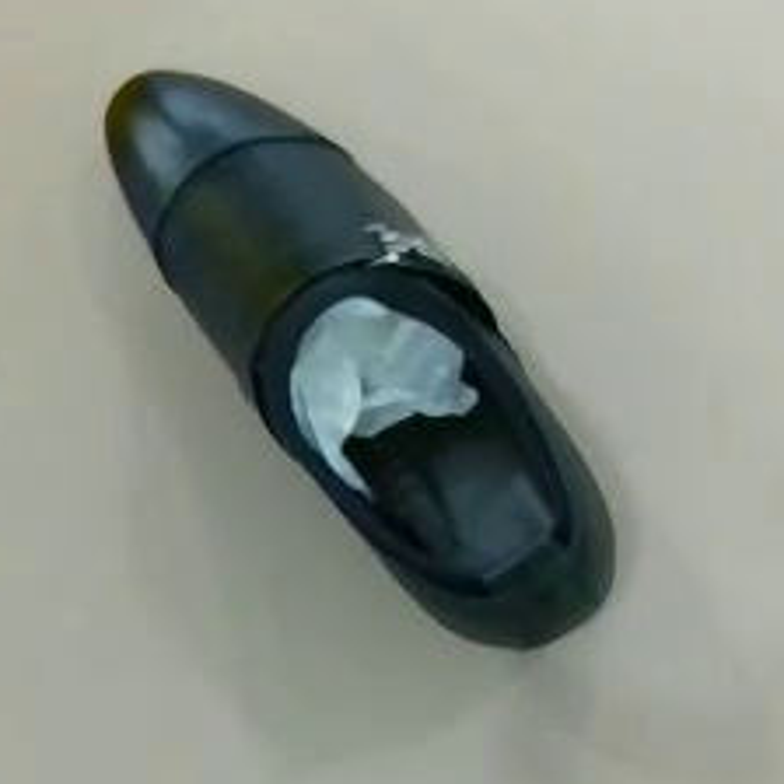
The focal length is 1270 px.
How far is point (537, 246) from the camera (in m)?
0.469
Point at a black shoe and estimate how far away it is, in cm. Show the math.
Location: (271, 229)
Edges: (264, 415), (466, 277)
Apparent size = √((466 - 264)² + (415 - 277)²) = 245 px
Physical size ≈ 7.9 cm
Distance = focal length · physical size / apparent size = 1270 · 7.9 / 245 = 41.0 cm
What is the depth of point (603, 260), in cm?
46.2
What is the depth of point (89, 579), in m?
0.504
